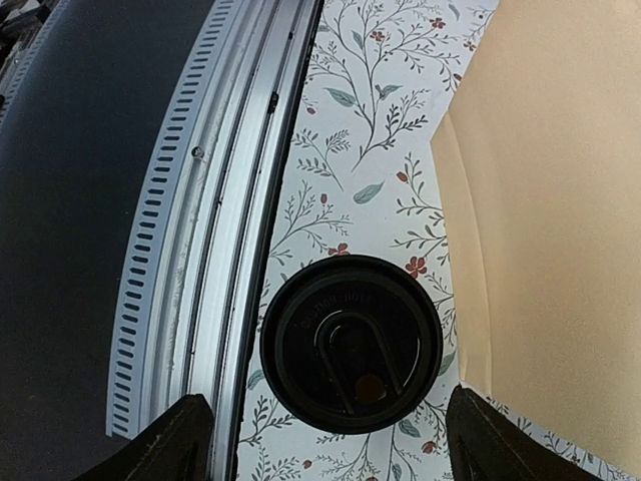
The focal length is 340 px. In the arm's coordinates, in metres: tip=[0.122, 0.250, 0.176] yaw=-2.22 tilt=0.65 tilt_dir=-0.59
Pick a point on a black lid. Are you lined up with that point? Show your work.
Black lid: pixel (353, 338)
Spot straight below the gripper: (331, 379)
Error right in the picture ~ 0.010 m
Error up in the picture ~ 0.019 m
Picture right, in the arm's axes = (cos(yaw), sin(yaw)) = (cos(-2.22), sin(-2.22)) = (-0.605, -0.797)
Picture up, in the arm's axes = (-sin(yaw), cos(yaw)) = (0.797, -0.605)
Move = error right * picture right + error up * picture up = 0.010 * (-0.605, -0.797) + 0.019 * (0.797, -0.605) = (0.009, -0.019) m
Goal = tip + move = (0.122, 0.250) + (0.009, -0.019) = (0.131, 0.231) m
Length of the move = sqrt(0.009**2 + (-0.019)**2) = 0.021 m
Lined up (within 0.02 m)? 0.021 >= 0.02, so no
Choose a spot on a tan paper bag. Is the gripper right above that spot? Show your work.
Tan paper bag: pixel (537, 140)
Spot straight below the gripper: (331, 379)
Error right in the picture ~ 0.096 m
Error up in the picture ~ 0.099 m
Picture right, in the arm's axes = (cos(yaw), sin(yaw)) = (cos(-2.22), sin(-2.22)) = (-0.605, -0.797)
Picture up, in the arm's axes = (-sin(yaw), cos(yaw)) = (0.797, -0.605)
Move = error right * picture right + error up * picture up = 0.096 * (-0.605, -0.797) + 0.099 * (0.797, -0.605) = (0.021, -0.136) m
Goal = tip + move = (0.122, 0.250) + (0.021, -0.136) = (0.143, 0.114) m
Length of the move = sqrt(0.021**2 + (-0.136)**2) = 0.138 m
Lined up (within 0.02 m)? 0.138 >= 0.02, so no
